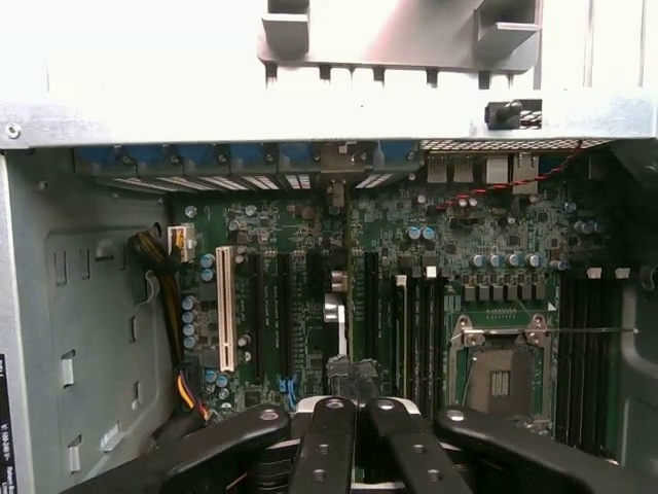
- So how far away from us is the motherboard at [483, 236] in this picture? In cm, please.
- ~29.0 cm.
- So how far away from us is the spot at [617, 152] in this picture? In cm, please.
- ~23.7 cm.
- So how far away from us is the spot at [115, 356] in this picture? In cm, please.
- ~21.0 cm.
